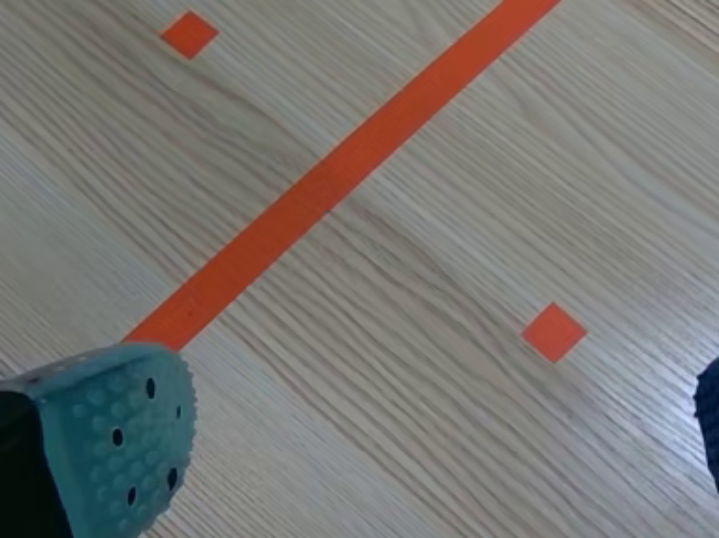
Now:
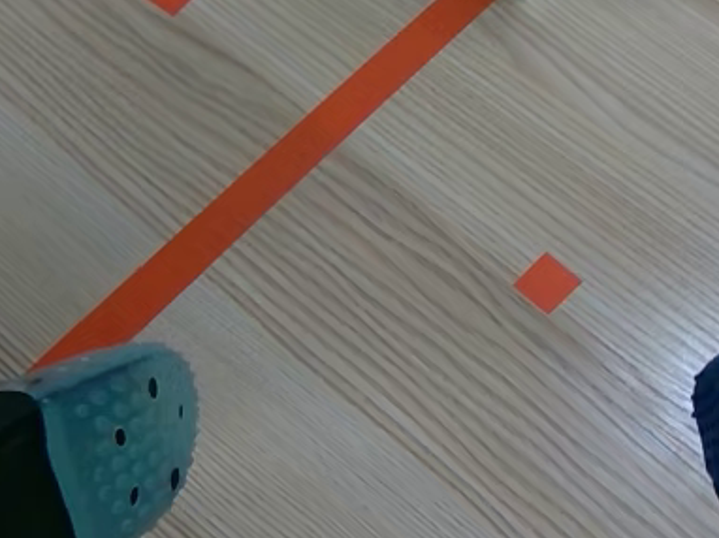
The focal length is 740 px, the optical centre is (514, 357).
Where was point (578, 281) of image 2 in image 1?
[584, 331]
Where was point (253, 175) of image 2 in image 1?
[267, 220]
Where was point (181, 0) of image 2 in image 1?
[198, 44]
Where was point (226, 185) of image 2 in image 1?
[241, 229]
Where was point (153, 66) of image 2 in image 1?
[170, 109]
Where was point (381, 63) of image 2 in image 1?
[393, 110]
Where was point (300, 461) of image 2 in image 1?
[310, 506]
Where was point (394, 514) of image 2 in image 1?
out of view
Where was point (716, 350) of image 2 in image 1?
hidden
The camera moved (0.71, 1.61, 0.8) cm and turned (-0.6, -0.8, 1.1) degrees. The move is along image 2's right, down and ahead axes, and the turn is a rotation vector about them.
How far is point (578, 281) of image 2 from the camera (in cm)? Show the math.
In image 1: (584, 331)
Lens distortion: small
With the camera's turn undone = (584, 331) rotated by (0.6, 0.8, -1.1) degrees = (594, 322)
Shift in y = 322 − 281 = 41 px
Pixels from centre = 322 − 357 = -35 px
Depth = (focal length × move down − pixels from centre × move ahead) ÷ shift = (740 × 1.61 − (-35) × 0.8) ÷ 41 = (1191.4 − (-28)) ÷ 41 = 1219.4 ÷ 41 = 29.7 cm
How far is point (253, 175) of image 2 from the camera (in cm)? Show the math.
In image 1: (267, 220)
Lens distortion: small
With the camera's turn undone = (267, 220) rotated by (0.6, 0.8, -1.1) degrees = (275, 217)
Shift in y = 217 − 175 = 42 px
Pixels from centre = 217 − 357 = -140 px
Depth = (focal length × move down − pixels from centre × move ahead) ÷ shift = (740 × 1.61 − (-140) × 0.8) ÷ 42 = (1191.4 − (-112)) ÷ 42 = 1303.4 ÷ 42 = 31.0 cm
